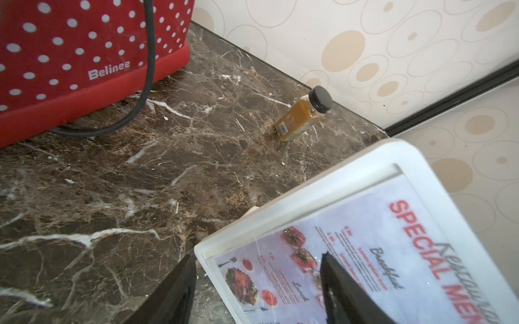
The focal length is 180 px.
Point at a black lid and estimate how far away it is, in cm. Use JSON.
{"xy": [321, 101], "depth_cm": 28.6}
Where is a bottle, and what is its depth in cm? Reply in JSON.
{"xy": [307, 111], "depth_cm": 30.2}
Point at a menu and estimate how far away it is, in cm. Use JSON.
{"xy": [379, 231], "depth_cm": 10.0}
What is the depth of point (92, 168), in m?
0.192
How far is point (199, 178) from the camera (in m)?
0.247
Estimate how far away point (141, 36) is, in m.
0.187
